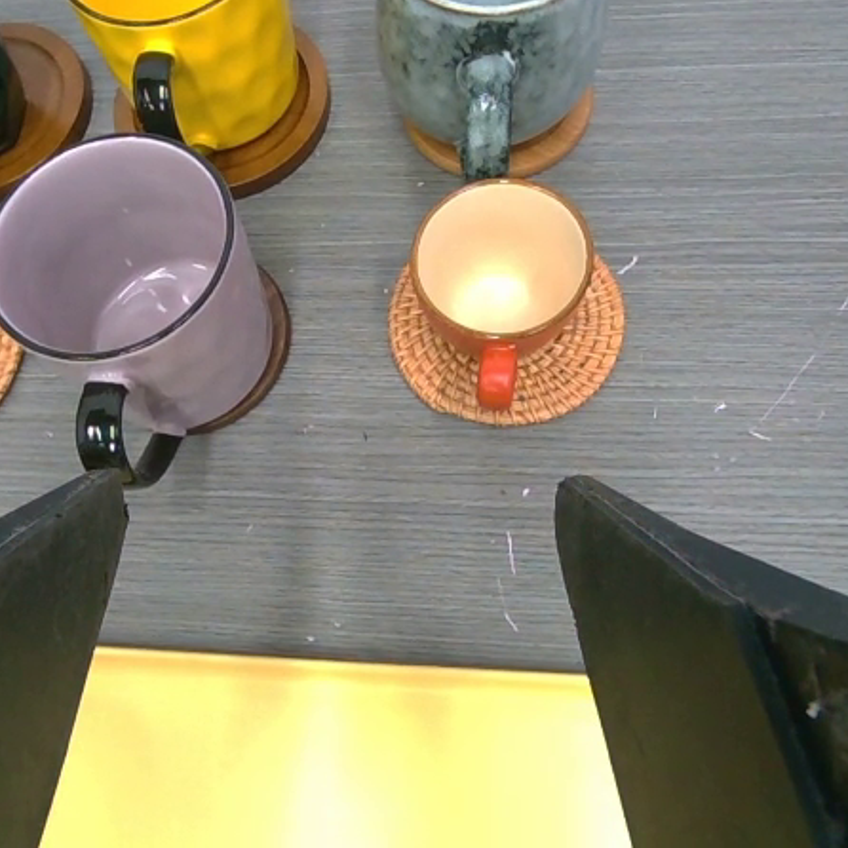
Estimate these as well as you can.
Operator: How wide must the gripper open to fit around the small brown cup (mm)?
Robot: About 63 mm across.
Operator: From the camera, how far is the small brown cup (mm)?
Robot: Approximately 271 mm.
